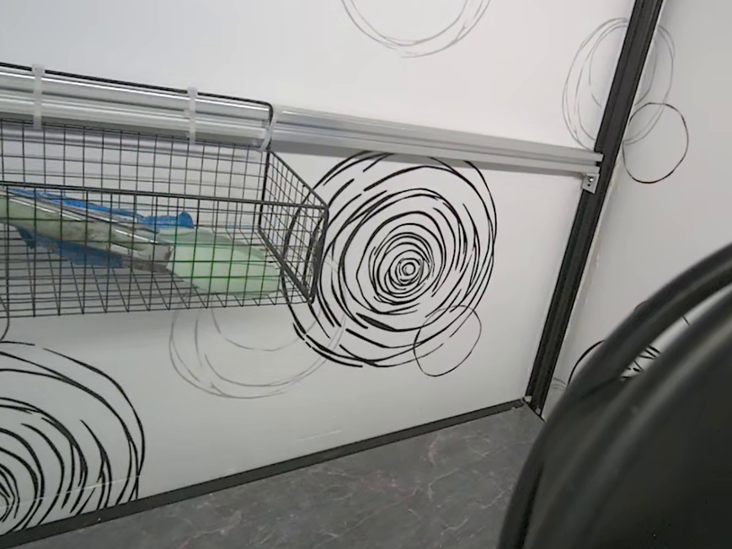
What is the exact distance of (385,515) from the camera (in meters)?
0.72

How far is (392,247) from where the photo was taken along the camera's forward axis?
0.78 metres

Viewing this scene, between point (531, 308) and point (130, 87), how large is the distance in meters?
0.64

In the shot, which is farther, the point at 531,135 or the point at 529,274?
the point at 529,274

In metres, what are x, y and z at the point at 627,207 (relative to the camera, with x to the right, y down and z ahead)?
(0.414, -0.100, 0.826)

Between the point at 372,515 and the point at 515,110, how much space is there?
529 mm

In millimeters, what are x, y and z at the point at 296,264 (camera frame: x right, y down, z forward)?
(-73, -11, 719)

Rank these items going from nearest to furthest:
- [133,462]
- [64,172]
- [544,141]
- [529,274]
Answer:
1. [64,172]
2. [133,462]
3. [544,141]
4. [529,274]

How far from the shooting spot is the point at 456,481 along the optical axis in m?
0.78

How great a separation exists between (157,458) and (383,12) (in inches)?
21.57

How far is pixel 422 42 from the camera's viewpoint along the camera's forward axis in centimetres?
66.5

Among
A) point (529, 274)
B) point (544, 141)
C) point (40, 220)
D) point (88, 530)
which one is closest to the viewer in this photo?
point (40, 220)

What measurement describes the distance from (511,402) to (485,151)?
453 mm

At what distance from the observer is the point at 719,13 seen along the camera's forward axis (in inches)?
26.57

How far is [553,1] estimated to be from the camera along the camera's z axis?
712 millimetres

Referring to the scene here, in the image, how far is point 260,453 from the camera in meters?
0.81

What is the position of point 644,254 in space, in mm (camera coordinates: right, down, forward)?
(429, -28, 796)

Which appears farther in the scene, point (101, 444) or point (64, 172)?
point (101, 444)

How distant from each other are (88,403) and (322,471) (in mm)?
270

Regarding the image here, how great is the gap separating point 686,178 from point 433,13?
0.41 m

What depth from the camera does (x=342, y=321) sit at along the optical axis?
78.8 centimetres

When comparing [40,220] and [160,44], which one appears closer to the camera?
[40,220]

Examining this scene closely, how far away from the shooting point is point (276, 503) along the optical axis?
2.392ft
